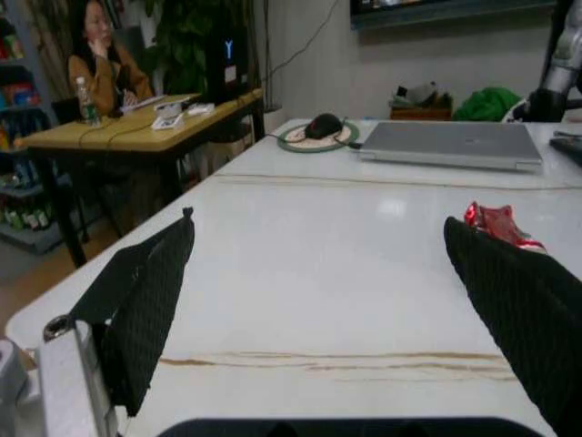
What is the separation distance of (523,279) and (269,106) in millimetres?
2685

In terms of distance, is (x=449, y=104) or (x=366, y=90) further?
(x=366, y=90)

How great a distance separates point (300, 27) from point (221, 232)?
2.269 m

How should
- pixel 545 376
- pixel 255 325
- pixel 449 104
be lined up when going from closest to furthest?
pixel 545 376
pixel 255 325
pixel 449 104

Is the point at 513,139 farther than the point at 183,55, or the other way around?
the point at 183,55

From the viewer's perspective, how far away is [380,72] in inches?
88.76

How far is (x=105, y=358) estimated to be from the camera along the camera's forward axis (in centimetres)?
7.2

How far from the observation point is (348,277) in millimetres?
372

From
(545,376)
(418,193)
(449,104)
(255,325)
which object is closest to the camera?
(545,376)

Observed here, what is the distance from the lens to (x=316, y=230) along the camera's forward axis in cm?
45.8

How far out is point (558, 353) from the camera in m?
0.073

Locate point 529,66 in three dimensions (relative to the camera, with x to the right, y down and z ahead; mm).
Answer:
(1536, -730, 1860)

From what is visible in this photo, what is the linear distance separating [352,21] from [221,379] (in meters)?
2.248

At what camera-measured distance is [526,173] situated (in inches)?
19.50

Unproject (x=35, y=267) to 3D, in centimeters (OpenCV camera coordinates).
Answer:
(-181.3, 25.4, 209.1)

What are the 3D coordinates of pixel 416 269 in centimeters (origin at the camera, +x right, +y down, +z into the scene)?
(15.8, 4.6, 36.5)

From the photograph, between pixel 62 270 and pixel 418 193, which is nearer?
pixel 418 193

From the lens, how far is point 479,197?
462 mm

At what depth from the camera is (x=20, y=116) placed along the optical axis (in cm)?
215.2

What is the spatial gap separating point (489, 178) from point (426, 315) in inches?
11.76

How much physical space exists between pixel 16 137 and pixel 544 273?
9.679 ft

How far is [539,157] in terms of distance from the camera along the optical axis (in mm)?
488

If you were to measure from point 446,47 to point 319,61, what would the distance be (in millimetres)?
931
